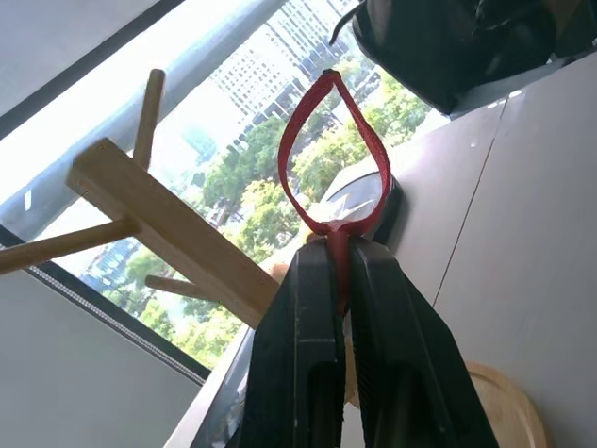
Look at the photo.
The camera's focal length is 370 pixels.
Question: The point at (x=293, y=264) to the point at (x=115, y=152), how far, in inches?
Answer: 5.1

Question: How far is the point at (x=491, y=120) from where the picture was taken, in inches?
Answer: 18.9

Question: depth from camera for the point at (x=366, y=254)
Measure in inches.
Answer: 3.2

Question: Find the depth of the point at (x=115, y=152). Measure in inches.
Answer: 6.7

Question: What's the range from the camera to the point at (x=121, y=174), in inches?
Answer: 6.7

